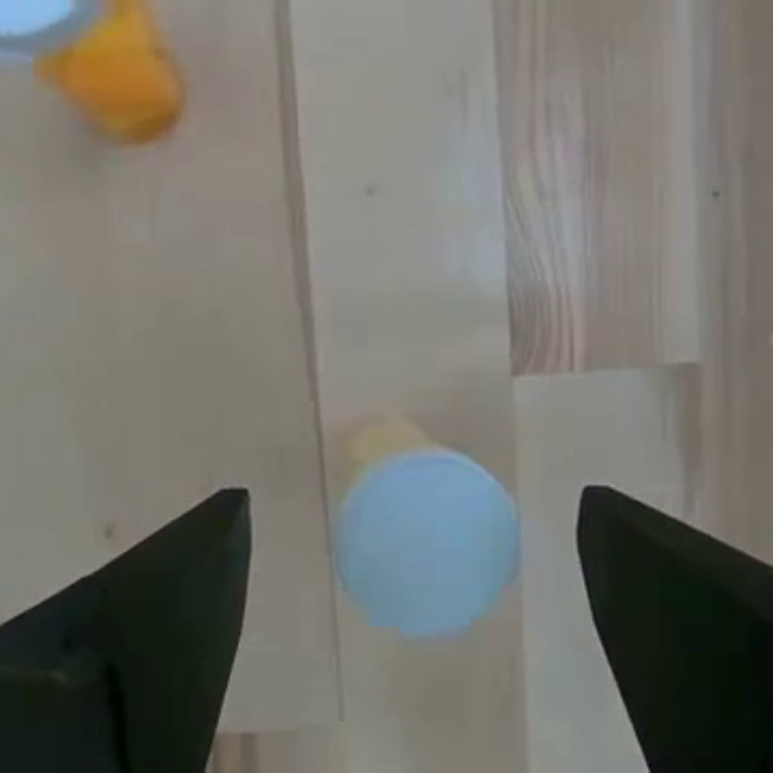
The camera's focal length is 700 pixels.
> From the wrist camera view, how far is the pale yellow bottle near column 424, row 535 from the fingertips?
1.4 cm
